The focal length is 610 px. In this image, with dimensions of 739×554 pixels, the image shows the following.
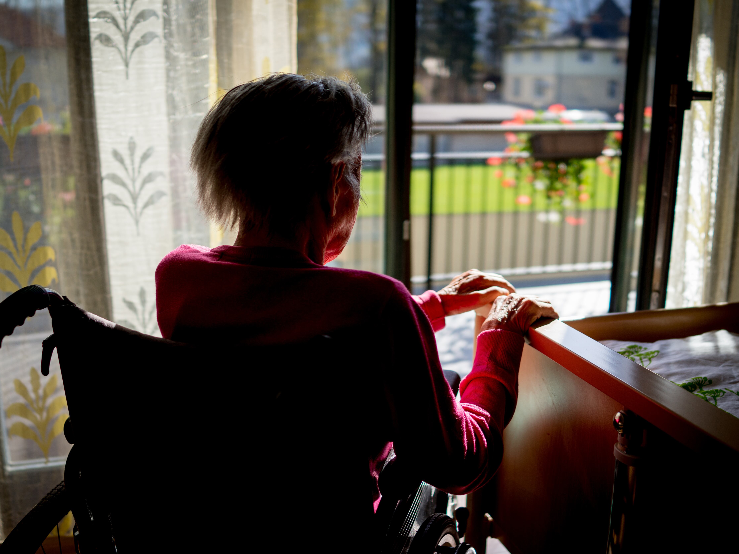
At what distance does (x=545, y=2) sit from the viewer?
3.71m

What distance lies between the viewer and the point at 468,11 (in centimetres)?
367

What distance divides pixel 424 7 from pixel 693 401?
337cm

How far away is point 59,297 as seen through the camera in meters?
0.79

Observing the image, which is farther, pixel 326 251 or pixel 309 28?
pixel 309 28

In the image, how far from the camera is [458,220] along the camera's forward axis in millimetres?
4315

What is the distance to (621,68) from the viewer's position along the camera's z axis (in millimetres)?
4136

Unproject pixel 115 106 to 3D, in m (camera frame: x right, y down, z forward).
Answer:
(-0.62, -0.42, 1.49)

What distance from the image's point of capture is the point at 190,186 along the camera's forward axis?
1.59m

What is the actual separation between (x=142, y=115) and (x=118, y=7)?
25cm

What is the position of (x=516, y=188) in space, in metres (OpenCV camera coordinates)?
(1.04, -0.63, 4.36)

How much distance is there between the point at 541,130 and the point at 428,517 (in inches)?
125

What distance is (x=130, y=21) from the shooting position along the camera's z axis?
1452mm

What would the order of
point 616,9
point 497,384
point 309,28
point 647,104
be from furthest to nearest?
point 616,9 → point 647,104 → point 309,28 → point 497,384

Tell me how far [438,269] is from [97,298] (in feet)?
9.99

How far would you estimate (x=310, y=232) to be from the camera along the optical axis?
924mm

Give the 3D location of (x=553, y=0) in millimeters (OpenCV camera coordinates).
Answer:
(1110, -1669, 3702)

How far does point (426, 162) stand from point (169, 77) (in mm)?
2351

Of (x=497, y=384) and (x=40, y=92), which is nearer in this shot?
(x=497, y=384)

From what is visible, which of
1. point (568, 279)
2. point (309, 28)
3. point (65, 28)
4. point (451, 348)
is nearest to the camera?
point (65, 28)

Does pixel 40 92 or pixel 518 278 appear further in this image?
pixel 518 278

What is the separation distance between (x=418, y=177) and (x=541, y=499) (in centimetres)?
343

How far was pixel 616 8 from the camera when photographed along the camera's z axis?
3.77 m
